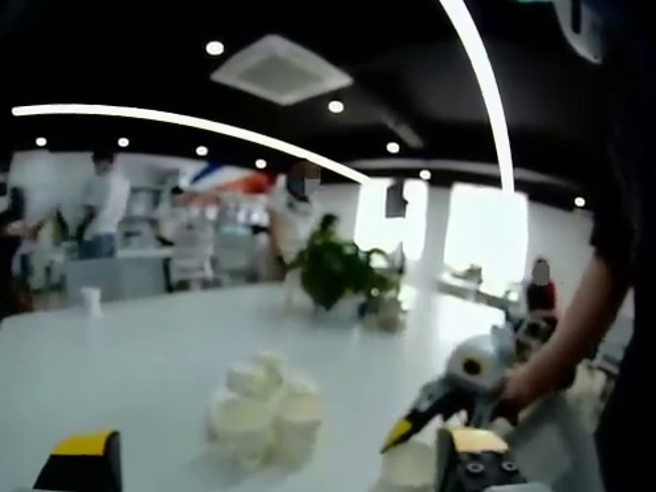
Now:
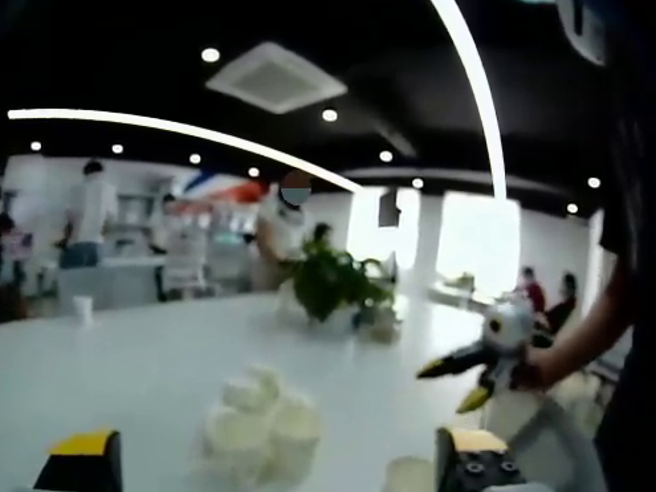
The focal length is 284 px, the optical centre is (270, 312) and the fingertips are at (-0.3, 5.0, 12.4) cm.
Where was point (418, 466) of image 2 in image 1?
[417, 451]
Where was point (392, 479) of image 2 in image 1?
[392, 467]
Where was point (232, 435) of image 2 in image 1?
[236, 420]
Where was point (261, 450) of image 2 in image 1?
[264, 434]
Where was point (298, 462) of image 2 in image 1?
[300, 446]
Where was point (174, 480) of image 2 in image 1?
[178, 466]
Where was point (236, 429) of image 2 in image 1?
[239, 414]
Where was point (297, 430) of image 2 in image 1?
[300, 415]
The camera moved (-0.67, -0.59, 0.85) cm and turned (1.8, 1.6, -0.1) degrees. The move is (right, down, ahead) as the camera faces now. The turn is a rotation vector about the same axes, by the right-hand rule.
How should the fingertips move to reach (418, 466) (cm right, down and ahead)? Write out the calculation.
In image 1: (417, 451)
Lens distortion: too large to triangulate
Estimated depth ≈ 24.3 cm
Right of the camera ≈ 15.9 cm
Down from the camera ≈ 16.5 cm
Offset = (right, down, depth) - fingertips = (15.9, 16.5, 24.3) - (-0.3, 5.0, 12.4) = (16.2, 11.5, 11.9) cm
If I closed now, would that point be between the fingertips? no
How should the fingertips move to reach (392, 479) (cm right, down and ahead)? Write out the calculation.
In image 1: (392, 467)
Lens distortion: too large to triangulate
Estimated depth ≈ 24.3 cm
Right of the camera ≈ 13.0 cm
Down from the camera ≈ 17.7 cm
Offset = (right, down, depth) - fingertips = (13.0, 17.7, 24.3) - (-0.3, 5.0, 12.4) = (13.3, 12.7, 11.9) cm
If I closed now, would that point be between the fingertips? no
